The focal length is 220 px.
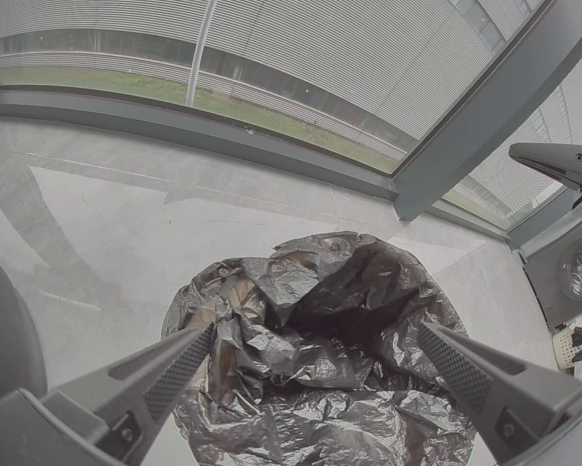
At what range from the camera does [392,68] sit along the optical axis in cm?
40.6

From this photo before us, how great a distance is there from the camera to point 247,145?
49.3 centimetres

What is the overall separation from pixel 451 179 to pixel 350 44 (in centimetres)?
45.8

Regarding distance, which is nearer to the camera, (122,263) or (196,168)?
(122,263)

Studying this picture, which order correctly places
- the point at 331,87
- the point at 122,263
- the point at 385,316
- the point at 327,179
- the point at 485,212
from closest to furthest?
the point at 385,316, the point at 122,263, the point at 331,87, the point at 327,179, the point at 485,212

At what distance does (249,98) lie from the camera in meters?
0.470

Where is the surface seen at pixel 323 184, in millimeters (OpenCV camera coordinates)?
(91, -138, 599)

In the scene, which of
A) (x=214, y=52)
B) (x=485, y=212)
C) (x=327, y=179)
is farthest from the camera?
(x=485, y=212)

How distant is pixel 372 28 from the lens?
0.330 meters

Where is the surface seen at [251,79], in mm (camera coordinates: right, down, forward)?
(-100, -355, 431)

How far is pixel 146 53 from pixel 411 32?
610 mm

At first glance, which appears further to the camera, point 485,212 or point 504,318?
point 485,212

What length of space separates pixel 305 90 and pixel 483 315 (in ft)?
3.174

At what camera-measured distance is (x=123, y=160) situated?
0.382 m

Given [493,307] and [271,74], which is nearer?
[271,74]

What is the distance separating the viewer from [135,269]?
301 mm

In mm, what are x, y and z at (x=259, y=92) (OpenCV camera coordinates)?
(-83, -337, 459)

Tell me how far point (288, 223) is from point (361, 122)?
36.1 centimetres

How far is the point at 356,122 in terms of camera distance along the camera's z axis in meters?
0.539

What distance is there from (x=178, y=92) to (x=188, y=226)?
1.118 feet

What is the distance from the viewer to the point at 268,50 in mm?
377

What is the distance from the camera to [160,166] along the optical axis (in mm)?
416

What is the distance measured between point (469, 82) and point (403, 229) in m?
0.510
